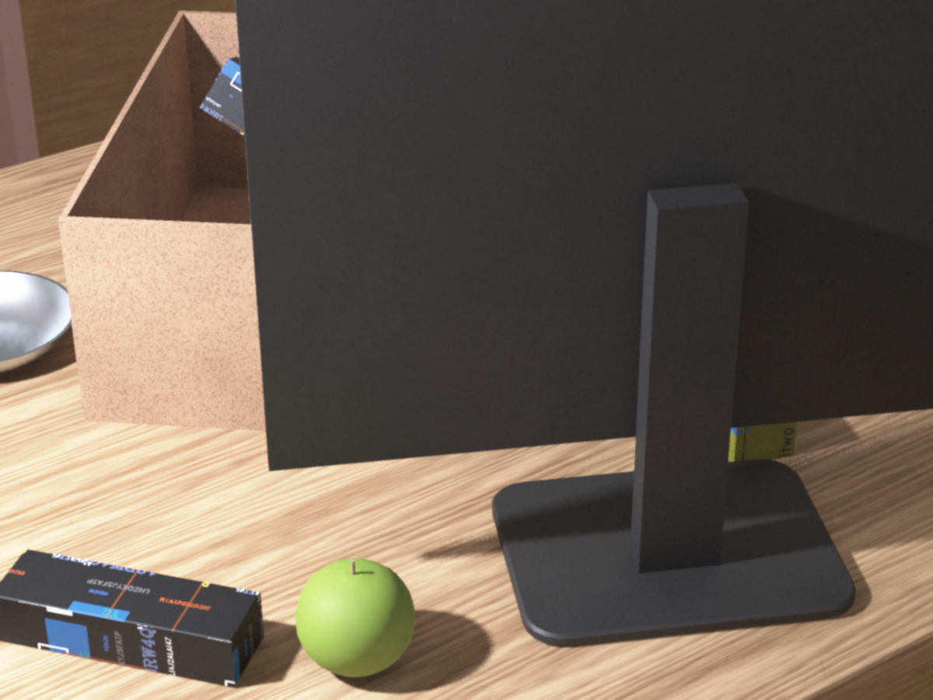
Find out if the box at (x=131, y=617) is farther than 2 ft from the camera
Answer yes or no. -> Yes.
Is the gap between the camera and the monitor at (x=597, y=271) smaller than 2 ft? Answer yes or no. -> No.
Quick one: depth of the spot at (x=522, y=402)? -> 4.1 ft.
Need depth of the spot at (x=804, y=430) from the camera. -> 4.8 ft.
